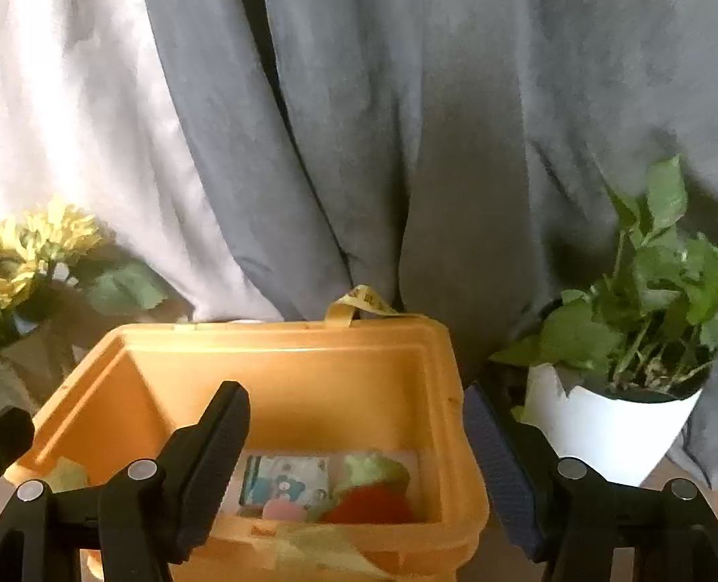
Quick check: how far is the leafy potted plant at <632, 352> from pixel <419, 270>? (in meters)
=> 0.187 meters
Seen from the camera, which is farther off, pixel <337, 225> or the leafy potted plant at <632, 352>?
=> pixel <337, 225>
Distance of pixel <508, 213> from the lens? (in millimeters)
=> 299 millimeters
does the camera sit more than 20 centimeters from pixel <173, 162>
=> yes
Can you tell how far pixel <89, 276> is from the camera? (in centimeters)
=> 35.9 centimeters
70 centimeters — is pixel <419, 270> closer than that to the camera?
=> yes
